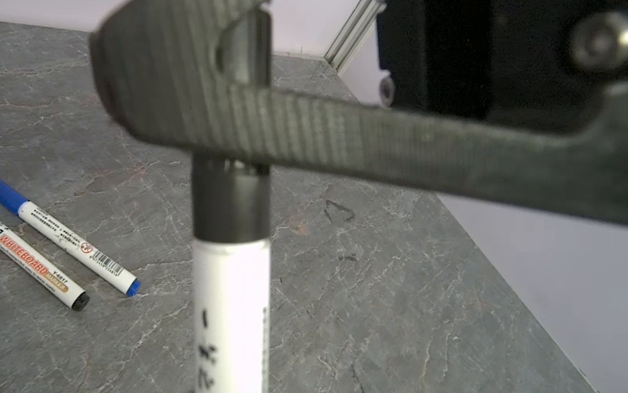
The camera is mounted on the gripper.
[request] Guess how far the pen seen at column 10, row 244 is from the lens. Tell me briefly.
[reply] 23.4 cm or so.
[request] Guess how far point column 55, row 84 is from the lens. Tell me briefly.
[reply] 36.2 cm or so.
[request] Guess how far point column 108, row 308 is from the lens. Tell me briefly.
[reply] 26.2 cm or so.
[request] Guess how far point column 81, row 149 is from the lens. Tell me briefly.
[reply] 33.2 cm or so.
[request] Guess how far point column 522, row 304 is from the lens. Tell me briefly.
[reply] 61.1 cm or so.
